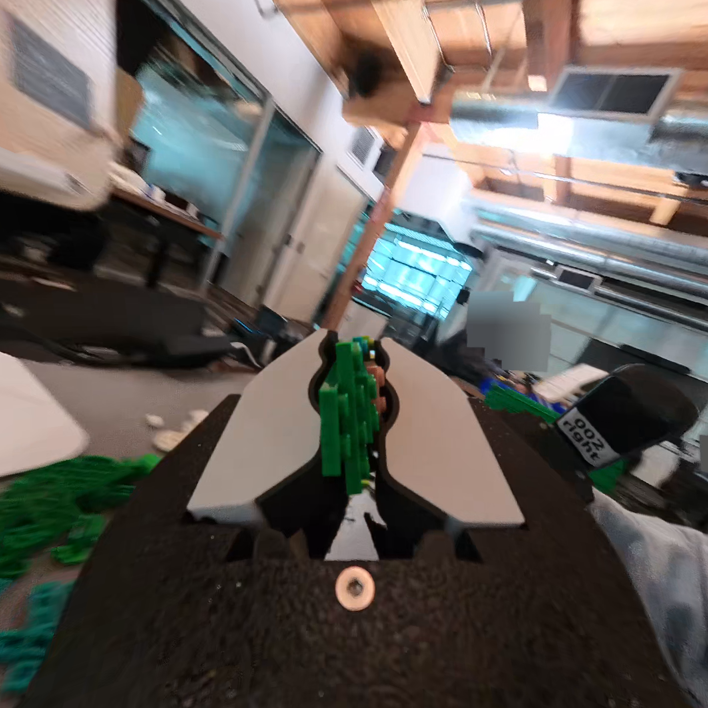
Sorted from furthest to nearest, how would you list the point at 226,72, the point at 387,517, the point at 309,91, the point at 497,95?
the point at 309,91 > the point at 226,72 > the point at 497,95 > the point at 387,517

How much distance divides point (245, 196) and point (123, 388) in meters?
5.122

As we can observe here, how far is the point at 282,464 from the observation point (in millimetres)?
72

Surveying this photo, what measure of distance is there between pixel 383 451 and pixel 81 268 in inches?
70.72

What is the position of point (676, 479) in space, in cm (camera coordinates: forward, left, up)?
(353.5, -351.9, -139.6)

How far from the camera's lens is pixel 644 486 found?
4482 mm

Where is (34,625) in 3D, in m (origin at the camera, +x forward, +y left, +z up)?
(0.128, 0.133, -0.113)

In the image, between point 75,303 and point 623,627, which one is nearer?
point 623,627

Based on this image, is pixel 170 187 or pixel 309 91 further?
pixel 309 91

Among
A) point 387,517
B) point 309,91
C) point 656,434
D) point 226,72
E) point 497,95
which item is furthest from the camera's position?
point 309,91

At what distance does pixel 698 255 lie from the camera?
3673mm

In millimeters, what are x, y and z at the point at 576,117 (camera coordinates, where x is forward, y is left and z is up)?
(2286, -1507, 1603)

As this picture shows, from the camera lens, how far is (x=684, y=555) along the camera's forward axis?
274 mm

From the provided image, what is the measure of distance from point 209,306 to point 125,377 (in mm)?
3769

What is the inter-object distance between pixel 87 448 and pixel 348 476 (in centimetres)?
25.2

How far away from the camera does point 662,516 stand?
3527mm

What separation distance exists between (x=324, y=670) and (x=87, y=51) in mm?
400

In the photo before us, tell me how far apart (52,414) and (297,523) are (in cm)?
27.6

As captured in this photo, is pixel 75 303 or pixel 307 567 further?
pixel 75 303

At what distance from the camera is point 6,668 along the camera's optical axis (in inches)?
4.58

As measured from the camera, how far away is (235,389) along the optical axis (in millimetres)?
431

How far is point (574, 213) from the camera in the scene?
4.331m

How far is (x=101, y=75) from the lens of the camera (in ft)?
0.884
